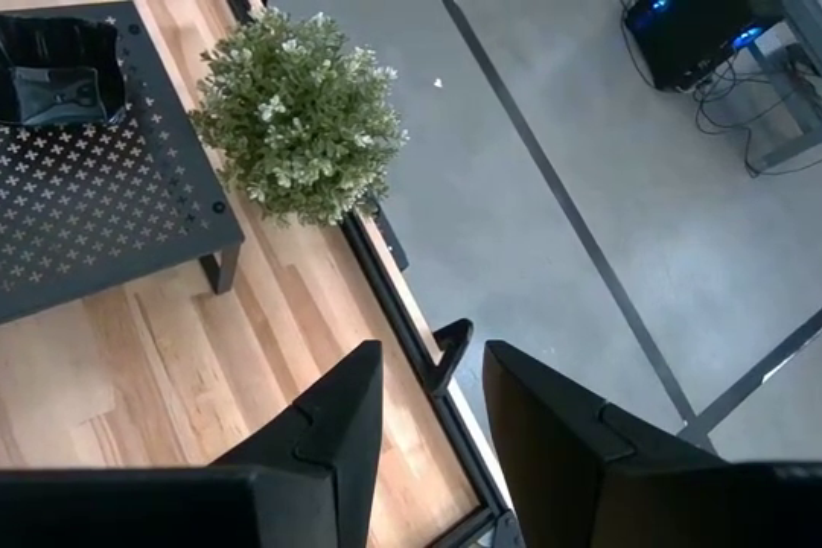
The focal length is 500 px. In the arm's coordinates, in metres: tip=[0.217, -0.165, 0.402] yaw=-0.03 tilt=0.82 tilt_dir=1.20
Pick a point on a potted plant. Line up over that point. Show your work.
Potted plant: pixel (297, 114)
Going straight down, the gripper lands at: (259, 455)
Error right in the image ~ -0.012 m, after correcting for the viewing angle (in raw pixels, the point is right of the landing spot)
Error up in the image ~ 0.258 m
Image right, in the arm's axes = (cos(yaw), sin(yaw)) = (cos(-0.03), sin(-0.03)) = (1.000, -0.030)
Image up, in the arm's axes = (-sin(yaw), cos(yaw)) = (0.030, 1.000)
Move = error right * image right + error up * image up = -0.012 * (1.000, -0.030) + 0.258 * (0.030, 1.000) = (-0.004, 0.258) m
New position = tip + move = (0.217, -0.165) + (-0.004, 0.258) = (0.213, 0.093) m
Distance to move = sqrt((-0.004)**2 + 0.258**2) = 0.258 m
Lined up already (within 0.02 m)? 0.258 >= 0.02, so no
